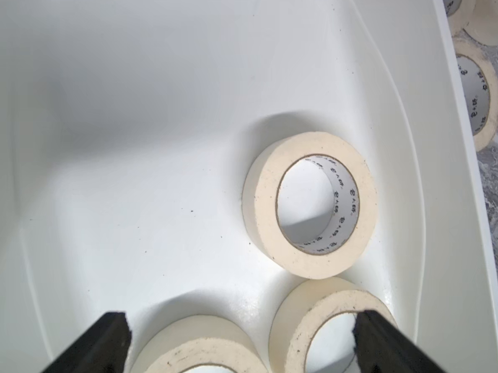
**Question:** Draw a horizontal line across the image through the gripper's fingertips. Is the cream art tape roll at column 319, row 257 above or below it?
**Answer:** Above

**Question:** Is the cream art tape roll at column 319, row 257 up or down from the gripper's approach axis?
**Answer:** Down

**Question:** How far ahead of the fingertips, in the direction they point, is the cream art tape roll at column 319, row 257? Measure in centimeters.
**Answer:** ~11.6 cm

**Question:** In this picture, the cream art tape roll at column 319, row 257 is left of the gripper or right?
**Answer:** Right

